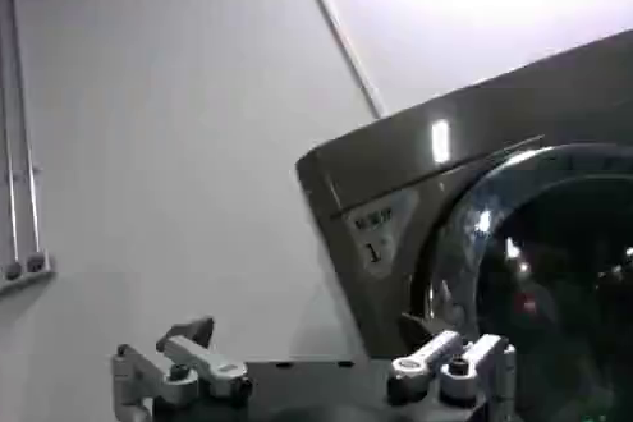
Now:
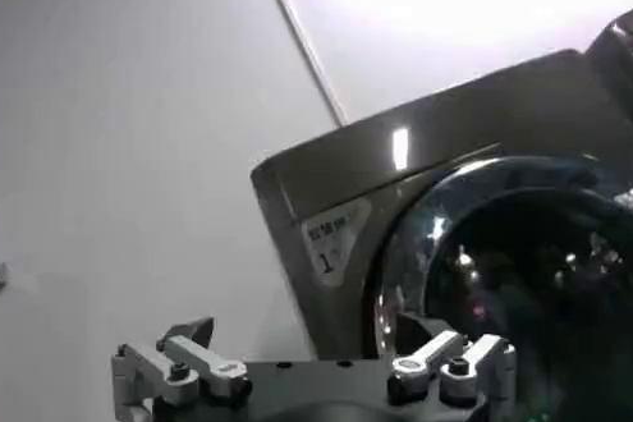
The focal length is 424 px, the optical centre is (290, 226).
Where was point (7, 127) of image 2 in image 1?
[54, 124]
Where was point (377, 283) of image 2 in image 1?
[427, 273]
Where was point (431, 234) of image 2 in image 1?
[483, 224]
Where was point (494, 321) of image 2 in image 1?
[545, 316]
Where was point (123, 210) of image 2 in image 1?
[164, 204]
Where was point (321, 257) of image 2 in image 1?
[368, 247]
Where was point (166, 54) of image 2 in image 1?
[205, 50]
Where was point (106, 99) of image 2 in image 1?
[148, 95]
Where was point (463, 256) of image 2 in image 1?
[514, 248]
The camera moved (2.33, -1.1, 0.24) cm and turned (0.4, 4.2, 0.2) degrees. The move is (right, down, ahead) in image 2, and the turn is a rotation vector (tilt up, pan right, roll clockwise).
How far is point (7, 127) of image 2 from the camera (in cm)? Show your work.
In image 1: (54, 124)
Lens distortion: small
Corrected for the turn = (54, 124) rotated by (-0.4, -4.2, -0.2) degrees = (12, 123)
Disparity in x = 12 - 7 = 5 px, too small to triangulate
Depth by eye ≈ 174.6 cm
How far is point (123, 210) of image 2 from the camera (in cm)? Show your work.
In image 1: (164, 204)
Lens distortion: small
Corrected for the turn = (164, 204) rotated by (-0.4, -4.2, -0.2) degrees = (129, 207)
Disparity in x = 129 - 123 = 6 px, too small to triangulate
Depth by eye ≈ 154.8 cm
